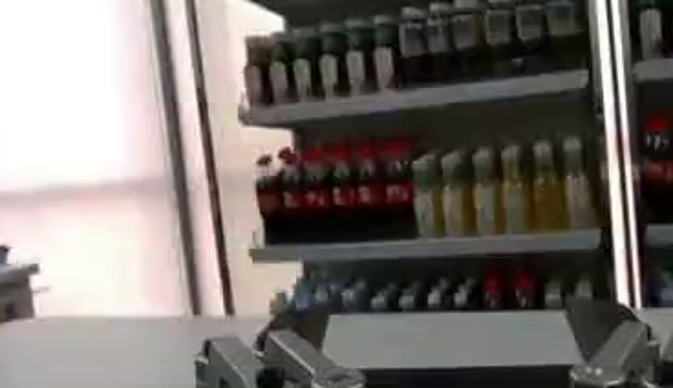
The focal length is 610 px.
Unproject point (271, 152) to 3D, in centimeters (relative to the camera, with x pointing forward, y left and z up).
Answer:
(231.9, 23.1, 15.3)

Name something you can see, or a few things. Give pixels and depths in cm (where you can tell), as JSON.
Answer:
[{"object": "bright window panel", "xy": [26, 59]}, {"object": "upright metal post", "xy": [602, 77], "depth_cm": 112.6}]

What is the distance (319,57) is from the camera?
5.175ft

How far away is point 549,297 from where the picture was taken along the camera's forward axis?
1339 mm

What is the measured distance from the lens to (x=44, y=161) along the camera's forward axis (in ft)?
9.077

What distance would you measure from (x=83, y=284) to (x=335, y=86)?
5.659ft

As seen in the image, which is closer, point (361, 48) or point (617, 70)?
point (617, 70)

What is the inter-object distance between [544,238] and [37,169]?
2.271 metres

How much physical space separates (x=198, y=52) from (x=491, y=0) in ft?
2.357

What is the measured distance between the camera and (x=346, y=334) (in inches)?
26.07

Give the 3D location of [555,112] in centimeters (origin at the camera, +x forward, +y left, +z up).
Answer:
(159.5, -60.0, 22.4)

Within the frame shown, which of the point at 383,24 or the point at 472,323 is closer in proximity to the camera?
the point at 472,323

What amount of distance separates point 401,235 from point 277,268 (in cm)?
97.7

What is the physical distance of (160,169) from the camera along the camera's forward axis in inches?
99.70

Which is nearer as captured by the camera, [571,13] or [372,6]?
[571,13]

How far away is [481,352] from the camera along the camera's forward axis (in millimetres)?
551

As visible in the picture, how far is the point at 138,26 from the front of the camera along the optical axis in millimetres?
2508

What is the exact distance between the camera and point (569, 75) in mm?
1289
